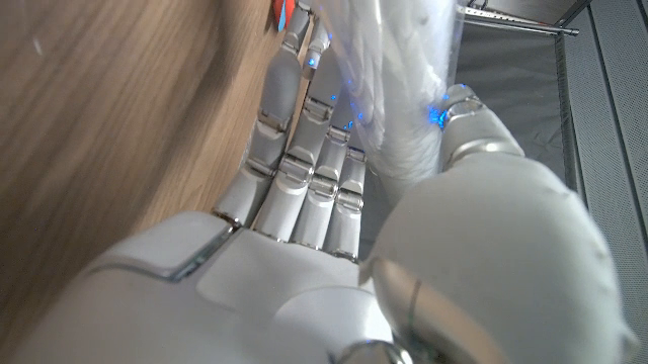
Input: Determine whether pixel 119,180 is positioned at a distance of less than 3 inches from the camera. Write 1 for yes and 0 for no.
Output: 0
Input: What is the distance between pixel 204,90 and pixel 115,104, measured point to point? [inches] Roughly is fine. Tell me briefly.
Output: approx 4 inches
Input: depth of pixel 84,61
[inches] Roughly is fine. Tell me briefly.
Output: 5 inches or so.
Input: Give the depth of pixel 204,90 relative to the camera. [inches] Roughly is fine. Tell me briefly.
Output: Pixel 204,90 sits about 9 inches away.
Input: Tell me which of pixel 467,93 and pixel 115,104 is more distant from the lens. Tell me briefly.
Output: The more distant is pixel 115,104.
